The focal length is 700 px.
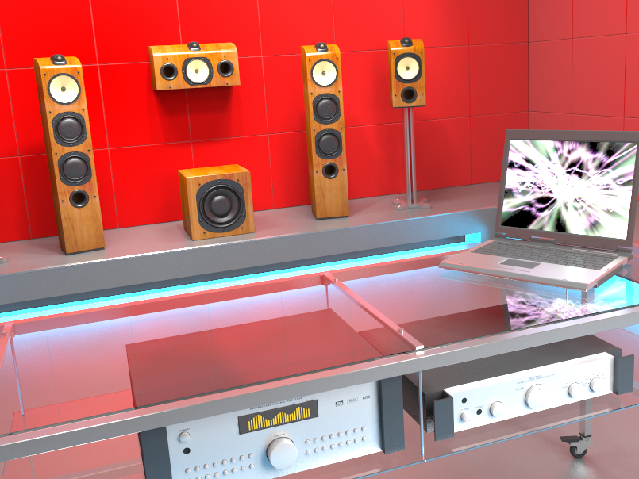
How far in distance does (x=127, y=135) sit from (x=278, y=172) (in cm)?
98

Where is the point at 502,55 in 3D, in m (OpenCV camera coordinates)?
(1.33, -1.34, 5.01)

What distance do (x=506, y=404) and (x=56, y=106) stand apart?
3062 mm

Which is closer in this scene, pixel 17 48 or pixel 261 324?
pixel 261 324

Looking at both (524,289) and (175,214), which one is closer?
(524,289)

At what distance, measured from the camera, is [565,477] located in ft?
6.45

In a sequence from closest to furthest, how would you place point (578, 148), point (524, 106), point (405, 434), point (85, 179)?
point (405, 434) → point (578, 148) → point (85, 179) → point (524, 106)

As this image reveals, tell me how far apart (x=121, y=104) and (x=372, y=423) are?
350 centimetres

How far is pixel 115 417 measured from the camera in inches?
40.9

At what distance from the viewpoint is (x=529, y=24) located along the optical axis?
5.01 m

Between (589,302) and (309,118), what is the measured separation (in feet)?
9.94

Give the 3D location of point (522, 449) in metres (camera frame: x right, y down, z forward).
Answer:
(0.61, 0.63, 2.12)

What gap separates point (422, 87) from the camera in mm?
4246

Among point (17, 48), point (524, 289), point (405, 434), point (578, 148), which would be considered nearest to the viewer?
point (405, 434)

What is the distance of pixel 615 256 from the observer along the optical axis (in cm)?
154

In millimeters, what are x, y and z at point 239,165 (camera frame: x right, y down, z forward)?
(-520, -483, 4578)

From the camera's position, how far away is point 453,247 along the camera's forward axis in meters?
1.77

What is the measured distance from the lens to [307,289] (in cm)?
151

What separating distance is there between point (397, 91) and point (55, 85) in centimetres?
194

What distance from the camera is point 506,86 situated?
5074mm

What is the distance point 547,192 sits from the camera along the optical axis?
168cm

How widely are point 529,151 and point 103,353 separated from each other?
3.58 feet

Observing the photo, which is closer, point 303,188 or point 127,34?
point 127,34
